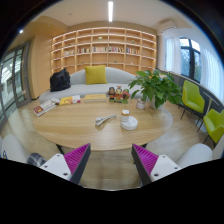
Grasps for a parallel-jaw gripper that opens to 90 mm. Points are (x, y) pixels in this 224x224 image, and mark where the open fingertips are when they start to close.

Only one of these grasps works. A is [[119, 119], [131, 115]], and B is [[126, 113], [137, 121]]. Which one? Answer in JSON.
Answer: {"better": "A", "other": "slips"}

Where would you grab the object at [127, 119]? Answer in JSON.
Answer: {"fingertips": [[117, 115], [130, 114]]}

